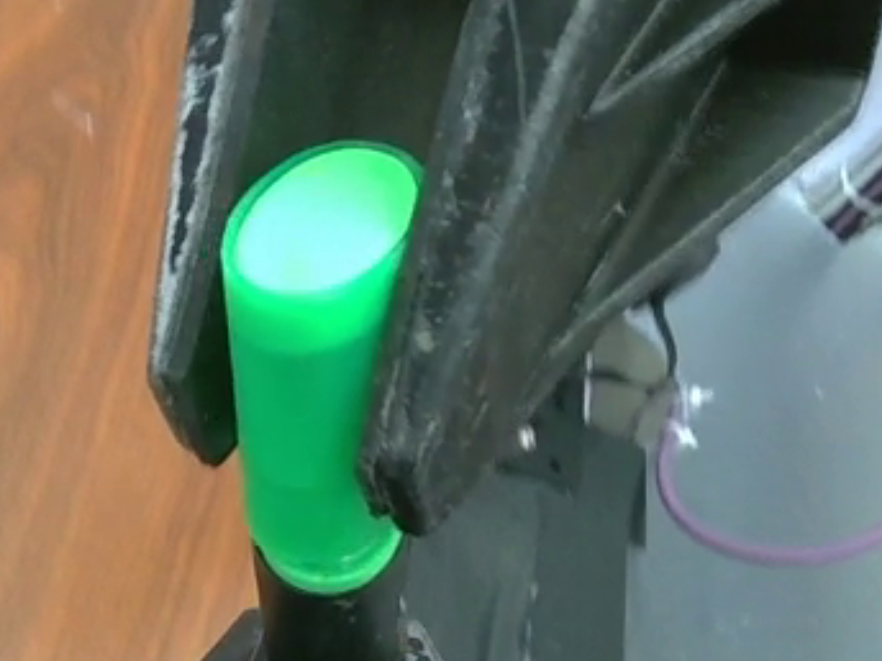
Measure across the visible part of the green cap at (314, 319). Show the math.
True size ≈ 4.4 cm
Endpoints: (299, 587), (324, 147)
Size in pixels = √((324 - 299)² + (587 - 147)²) = 441 px
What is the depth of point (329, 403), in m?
0.09
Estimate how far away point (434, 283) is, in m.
0.08
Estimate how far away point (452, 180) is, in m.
0.08
